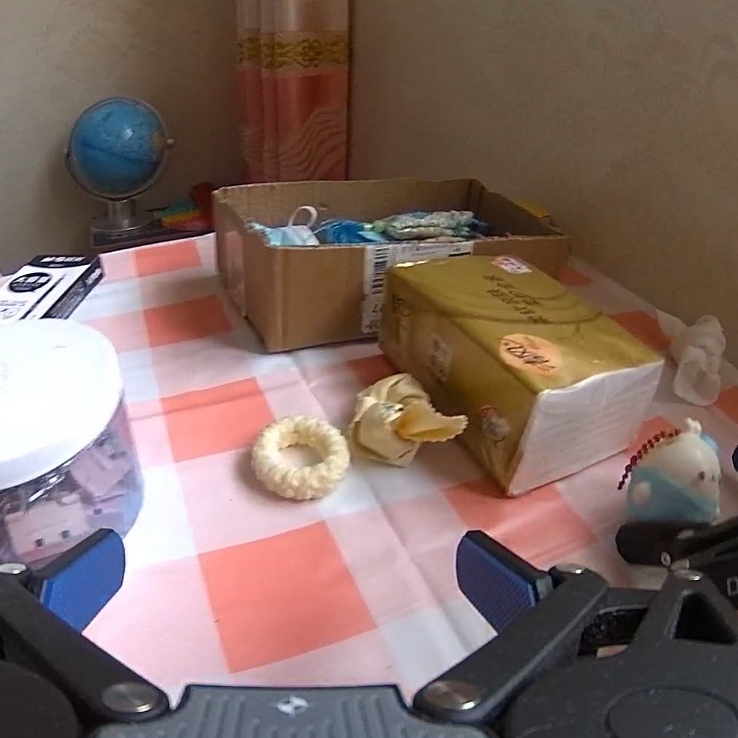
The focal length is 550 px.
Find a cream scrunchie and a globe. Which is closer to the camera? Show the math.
Cream scrunchie: at (324, 438), depth ≈ 25.0 cm
Globe: at (120, 143), depth ≈ 93.1 cm
Comparison: 25.0 < 93.1
Closer to the camera: cream scrunchie
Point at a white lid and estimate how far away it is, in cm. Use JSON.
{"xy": [17, 399], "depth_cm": 18.3}
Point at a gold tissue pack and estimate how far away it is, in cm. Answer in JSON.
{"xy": [552, 385], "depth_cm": 20.4}
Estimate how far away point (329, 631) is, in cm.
18.5
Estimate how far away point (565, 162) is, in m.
0.464
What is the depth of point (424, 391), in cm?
25.7
